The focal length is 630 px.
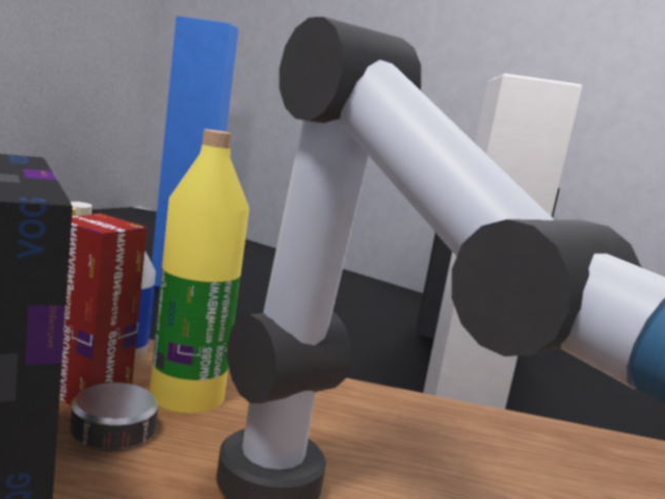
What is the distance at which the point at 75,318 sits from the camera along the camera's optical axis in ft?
2.128

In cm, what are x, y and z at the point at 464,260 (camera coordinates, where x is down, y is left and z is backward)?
(0.6, -7.8, -37.6)

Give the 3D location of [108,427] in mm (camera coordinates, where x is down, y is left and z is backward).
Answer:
(170, 214, -590)

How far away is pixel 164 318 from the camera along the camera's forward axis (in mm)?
683

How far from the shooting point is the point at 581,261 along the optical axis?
0.340 meters

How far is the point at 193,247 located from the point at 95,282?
0.105 m

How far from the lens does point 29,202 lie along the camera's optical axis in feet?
1.149

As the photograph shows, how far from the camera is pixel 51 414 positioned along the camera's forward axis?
1.272 ft

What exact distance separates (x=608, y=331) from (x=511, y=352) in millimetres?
52

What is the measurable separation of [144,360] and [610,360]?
0.627m

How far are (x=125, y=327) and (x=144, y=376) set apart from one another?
112 mm

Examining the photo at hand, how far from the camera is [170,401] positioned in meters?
0.694

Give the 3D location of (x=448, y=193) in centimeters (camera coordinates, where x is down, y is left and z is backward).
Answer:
(-3.5, -7.3, -39.8)

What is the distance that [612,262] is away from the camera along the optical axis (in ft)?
1.129

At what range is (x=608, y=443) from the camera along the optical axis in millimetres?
804

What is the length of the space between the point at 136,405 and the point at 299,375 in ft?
0.661

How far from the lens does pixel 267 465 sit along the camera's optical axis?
1.829 ft
